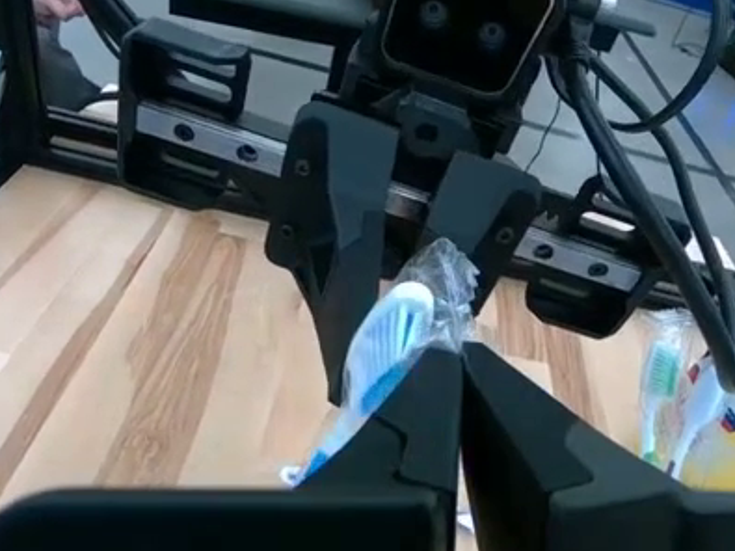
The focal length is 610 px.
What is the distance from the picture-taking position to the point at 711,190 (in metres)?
2.87

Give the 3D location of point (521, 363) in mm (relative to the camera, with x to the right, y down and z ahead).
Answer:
(133, 76, 514)

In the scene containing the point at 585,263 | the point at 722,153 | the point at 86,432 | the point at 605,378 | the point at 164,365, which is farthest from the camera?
the point at 722,153

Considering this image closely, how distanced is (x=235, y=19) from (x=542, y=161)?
218.3cm

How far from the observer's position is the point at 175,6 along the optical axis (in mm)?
833

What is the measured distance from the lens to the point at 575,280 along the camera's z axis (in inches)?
8.34

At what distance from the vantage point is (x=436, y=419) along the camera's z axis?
0.242 ft

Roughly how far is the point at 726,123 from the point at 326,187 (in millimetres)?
4184

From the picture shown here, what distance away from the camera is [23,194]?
53.4 cm

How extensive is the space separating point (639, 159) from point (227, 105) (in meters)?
3.21

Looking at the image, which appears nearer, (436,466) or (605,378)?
(436,466)

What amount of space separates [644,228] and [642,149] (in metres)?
3.29

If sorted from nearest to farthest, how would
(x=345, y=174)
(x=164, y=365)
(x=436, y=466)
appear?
1. (x=436, y=466)
2. (x=345, y=174)
3. (x=164, y=365)

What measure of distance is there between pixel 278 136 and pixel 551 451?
152 mm

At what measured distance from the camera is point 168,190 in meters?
0.21

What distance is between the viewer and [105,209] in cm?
54.3

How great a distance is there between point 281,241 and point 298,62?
273.7 centimetres

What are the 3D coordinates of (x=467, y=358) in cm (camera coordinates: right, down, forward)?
(1.6, 1.3, 9.6)

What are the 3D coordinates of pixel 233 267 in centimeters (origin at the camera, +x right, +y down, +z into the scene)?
(-11.4, -0.7, 52.5)

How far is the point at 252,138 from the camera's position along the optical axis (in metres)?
0.19

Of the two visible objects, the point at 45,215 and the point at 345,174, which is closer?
the point at 345,174

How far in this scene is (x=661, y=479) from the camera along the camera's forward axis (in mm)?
59

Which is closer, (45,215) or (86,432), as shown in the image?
(86,432)
